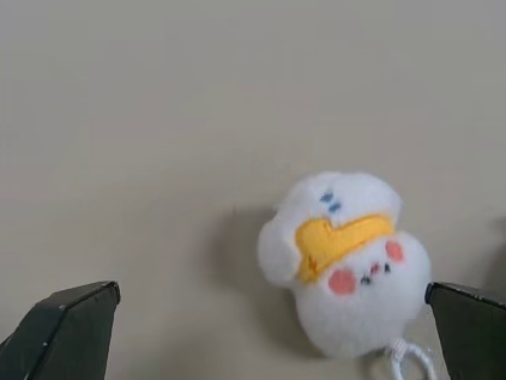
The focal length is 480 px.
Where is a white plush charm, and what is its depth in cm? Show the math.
Location: (357, 273)
Edge pixels: (301, 322), (428, 260)
Apparent size = sqrt((428 - 301)^2 + (322 - 260)^2) = 141 px
Actual size: about 5.0 cm
Distance = focal length * actual size / apparent size = 480 * 5.0 / 141 = 17.0 cm
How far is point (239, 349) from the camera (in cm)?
17.5
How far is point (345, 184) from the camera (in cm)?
17.2
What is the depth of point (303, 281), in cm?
16.6
